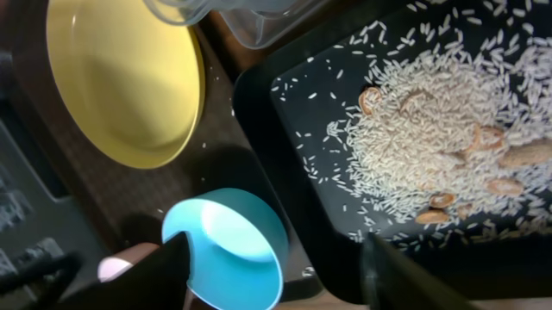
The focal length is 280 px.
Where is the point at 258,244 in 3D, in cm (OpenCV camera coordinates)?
(-1.5, 9.0, 27.6)

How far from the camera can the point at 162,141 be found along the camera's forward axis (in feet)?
0.924

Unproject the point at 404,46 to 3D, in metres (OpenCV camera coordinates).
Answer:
(0.080, -0.066, 0.171)

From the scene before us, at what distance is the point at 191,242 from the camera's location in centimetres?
28.2

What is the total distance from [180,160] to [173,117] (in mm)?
44

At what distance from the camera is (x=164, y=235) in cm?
25.7

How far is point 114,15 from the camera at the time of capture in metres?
0.255

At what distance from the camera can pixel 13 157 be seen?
34.0cm

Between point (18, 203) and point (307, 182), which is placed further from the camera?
point (18, 203)

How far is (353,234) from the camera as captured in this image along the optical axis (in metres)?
0.231

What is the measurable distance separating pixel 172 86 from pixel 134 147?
0.295 feet

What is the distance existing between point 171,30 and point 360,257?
24.9cm

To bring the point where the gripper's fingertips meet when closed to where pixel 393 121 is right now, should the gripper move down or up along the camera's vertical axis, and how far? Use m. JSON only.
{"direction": "up", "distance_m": 0.056}

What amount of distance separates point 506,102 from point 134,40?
28.7cm

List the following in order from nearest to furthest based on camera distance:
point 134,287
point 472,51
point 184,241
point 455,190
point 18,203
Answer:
point 134,287
point 184,241
point 472,51
point 455,190
point 18,203

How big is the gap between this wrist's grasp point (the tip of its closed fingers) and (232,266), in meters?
0.215

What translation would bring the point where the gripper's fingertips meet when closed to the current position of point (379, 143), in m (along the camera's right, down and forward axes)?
(0.073, -0.042, 0.098)

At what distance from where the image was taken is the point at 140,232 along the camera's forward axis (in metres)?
0.354

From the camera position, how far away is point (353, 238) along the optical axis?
23.3 centimetres

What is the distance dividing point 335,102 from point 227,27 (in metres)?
0.102

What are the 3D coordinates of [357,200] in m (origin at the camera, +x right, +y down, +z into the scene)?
(0.066, 0.036, 0.218)

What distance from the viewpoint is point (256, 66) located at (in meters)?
0.183

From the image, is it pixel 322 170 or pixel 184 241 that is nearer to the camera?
pixel 184 241

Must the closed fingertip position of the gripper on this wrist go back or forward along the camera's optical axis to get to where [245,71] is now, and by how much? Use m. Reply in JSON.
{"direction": "forward", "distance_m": 0.082}

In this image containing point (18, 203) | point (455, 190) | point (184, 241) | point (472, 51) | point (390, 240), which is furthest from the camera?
point (18, 203)

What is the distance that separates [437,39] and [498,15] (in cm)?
2.9

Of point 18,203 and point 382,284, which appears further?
point 18,203
